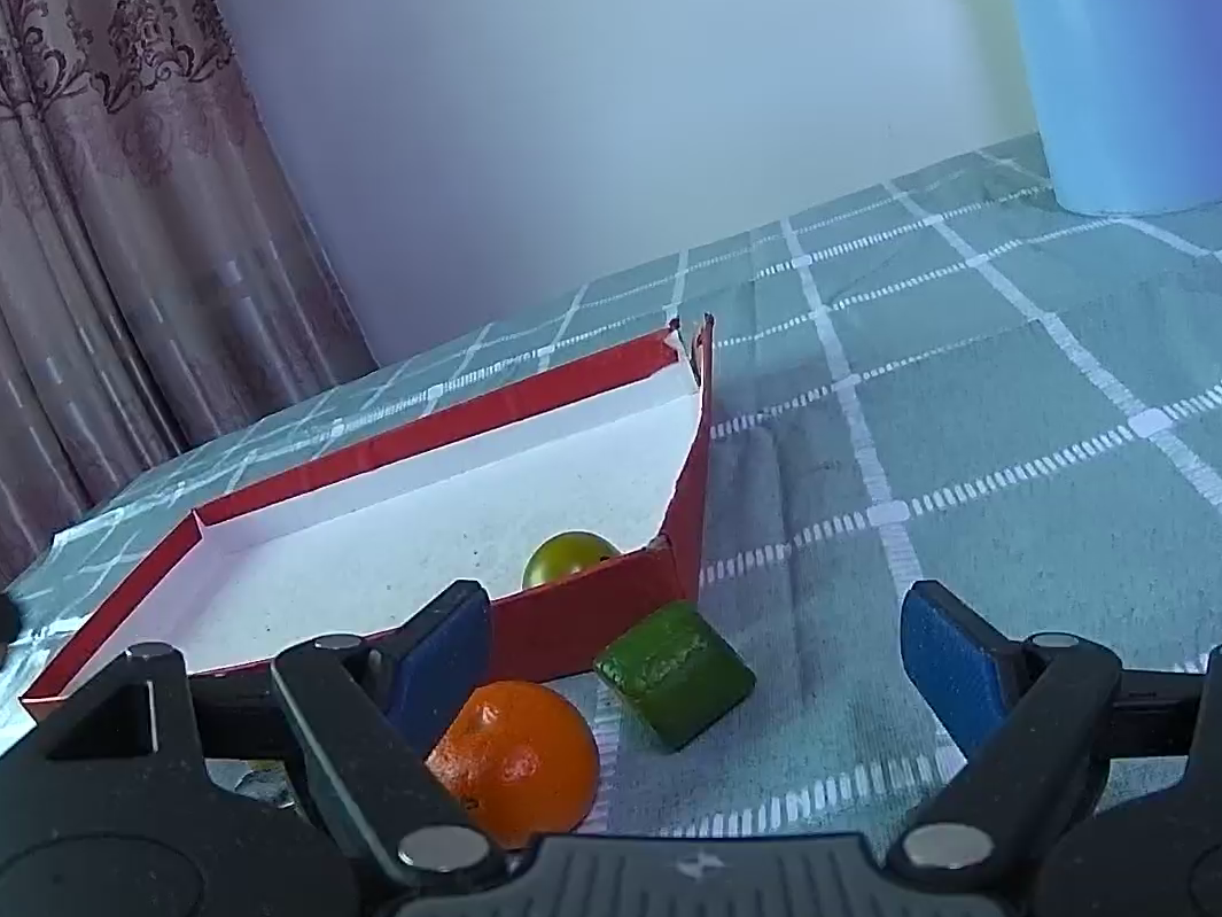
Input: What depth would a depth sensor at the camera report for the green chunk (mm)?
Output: 196 millimeters
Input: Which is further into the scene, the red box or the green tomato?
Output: the red box
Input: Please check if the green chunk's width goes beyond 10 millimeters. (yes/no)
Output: yes
